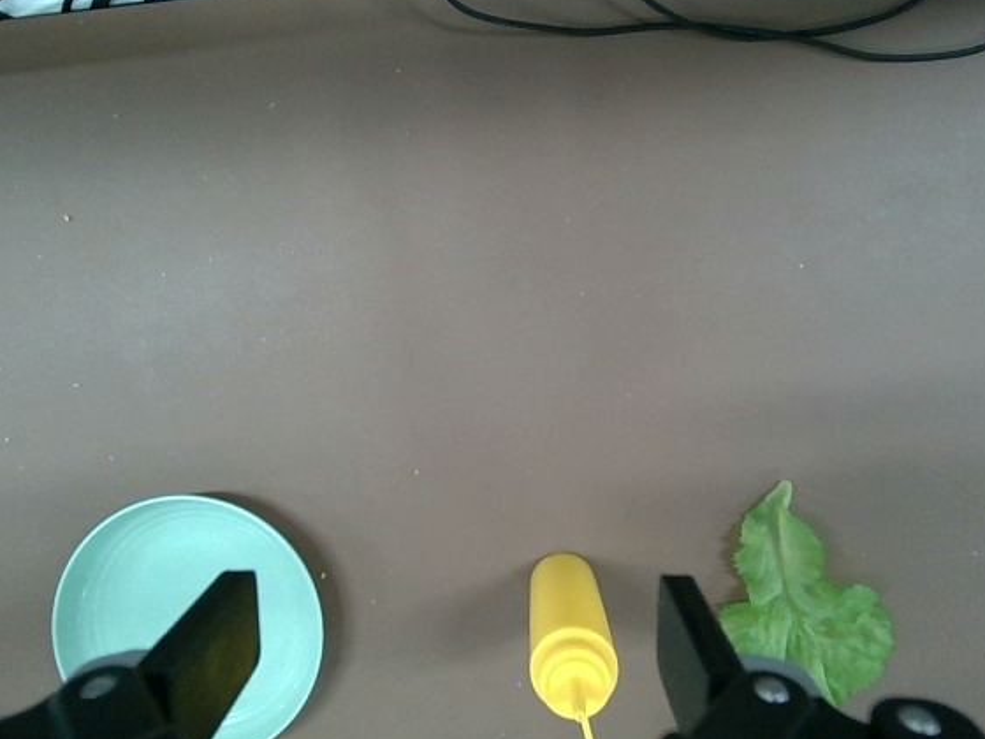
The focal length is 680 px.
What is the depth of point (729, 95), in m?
0.490
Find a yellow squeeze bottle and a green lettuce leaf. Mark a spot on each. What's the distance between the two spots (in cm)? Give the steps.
Yellow squeeze bottle: at (572, 665), depth ≈ 35.2 cm
Green lettuce leaf: at (811, 621), depth ≈ 48.3 cm
Difference across the image ≈ 18.6 cm
Depth difference = 48.3 − 35.2 = 13.1 cm
Total distance = √(difference across the image² + depth difference²) = √(18.6² + 13.1²) = 22.8 cm
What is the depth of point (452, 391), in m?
0.502
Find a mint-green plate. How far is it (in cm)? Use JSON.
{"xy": [159, 551], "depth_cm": 50.6}
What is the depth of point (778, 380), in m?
0.493
